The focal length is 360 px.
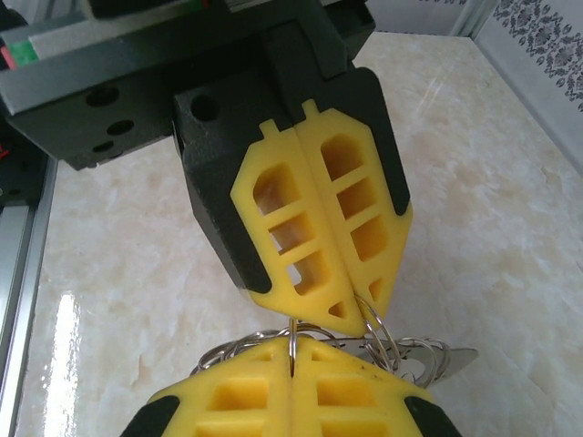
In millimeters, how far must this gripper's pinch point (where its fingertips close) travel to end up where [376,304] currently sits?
27

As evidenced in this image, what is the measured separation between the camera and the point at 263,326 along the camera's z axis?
12.91 inches

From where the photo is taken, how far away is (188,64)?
0.248 feet

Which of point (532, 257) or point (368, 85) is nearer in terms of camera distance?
point (368, 85)

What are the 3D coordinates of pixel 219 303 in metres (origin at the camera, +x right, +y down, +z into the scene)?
(-0.067, 0.075, 0.332)

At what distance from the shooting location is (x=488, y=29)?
28.35 inches

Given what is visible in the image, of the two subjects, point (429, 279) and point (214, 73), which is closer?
point (214, 73)

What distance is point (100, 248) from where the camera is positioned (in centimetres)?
34.1

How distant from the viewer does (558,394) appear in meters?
0.342

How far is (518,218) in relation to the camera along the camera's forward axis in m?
0.461

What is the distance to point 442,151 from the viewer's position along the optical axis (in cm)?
50.7

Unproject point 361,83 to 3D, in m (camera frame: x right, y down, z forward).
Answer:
(0.017, -0.033, 0.086)

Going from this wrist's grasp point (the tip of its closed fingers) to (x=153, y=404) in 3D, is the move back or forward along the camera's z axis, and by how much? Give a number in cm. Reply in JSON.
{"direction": "back", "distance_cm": 3.2}

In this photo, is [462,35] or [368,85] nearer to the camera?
[368,85]

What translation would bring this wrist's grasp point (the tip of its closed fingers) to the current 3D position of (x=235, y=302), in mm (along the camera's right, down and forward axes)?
(-53, 40, 242)

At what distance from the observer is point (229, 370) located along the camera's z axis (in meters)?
0.073

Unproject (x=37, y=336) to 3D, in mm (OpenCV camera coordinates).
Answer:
(-208, 93, 290)

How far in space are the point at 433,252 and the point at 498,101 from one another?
1.206ft

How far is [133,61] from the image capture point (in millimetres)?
70

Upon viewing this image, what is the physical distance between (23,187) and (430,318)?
42.8cm

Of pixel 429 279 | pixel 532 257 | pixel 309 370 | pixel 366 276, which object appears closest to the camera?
pixel 309 370

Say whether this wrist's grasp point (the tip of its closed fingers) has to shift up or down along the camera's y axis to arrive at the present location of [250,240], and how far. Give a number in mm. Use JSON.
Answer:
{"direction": "up", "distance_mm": 31}

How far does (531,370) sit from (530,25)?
0.608 meters

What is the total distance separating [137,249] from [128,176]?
9.4 centimetres

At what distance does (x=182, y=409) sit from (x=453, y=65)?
735 mm

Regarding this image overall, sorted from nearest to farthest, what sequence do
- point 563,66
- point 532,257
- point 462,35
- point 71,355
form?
point 71,355, point 532,257, point 563,66, point 462,35

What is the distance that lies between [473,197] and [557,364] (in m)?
0.211
